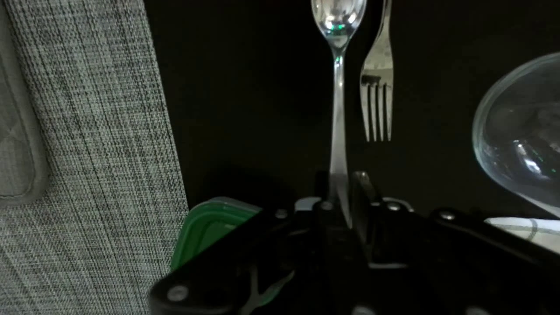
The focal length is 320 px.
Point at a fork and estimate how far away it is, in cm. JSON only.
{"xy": [376, 80], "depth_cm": 22.0}
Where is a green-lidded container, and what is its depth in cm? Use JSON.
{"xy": [215, 218], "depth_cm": 23.1}
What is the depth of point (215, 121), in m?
0.235
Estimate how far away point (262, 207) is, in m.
0.268
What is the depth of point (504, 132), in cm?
20.9
